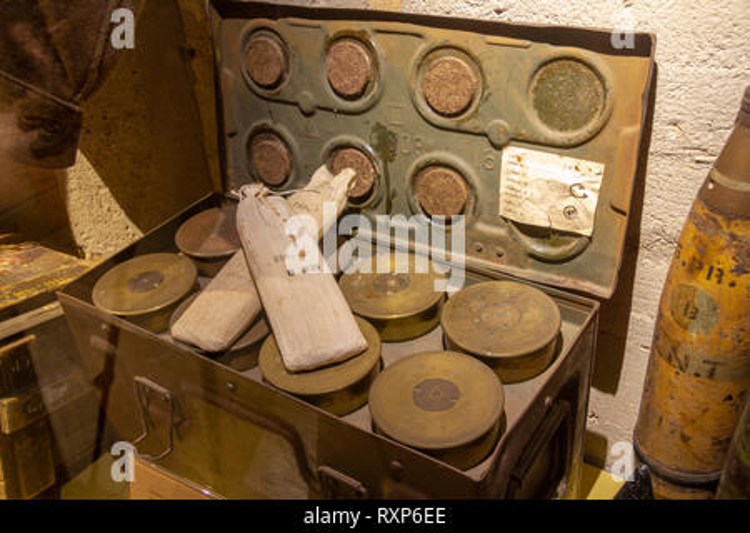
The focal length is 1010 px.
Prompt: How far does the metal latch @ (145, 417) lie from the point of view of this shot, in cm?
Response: 95.1 centimeters

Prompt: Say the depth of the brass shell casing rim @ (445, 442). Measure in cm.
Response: 76.5 centimeters

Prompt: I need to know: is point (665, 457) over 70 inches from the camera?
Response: no

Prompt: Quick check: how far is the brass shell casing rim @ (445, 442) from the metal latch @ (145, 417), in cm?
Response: 32.8 centimeters

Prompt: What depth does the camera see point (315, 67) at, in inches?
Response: 37.9 inches

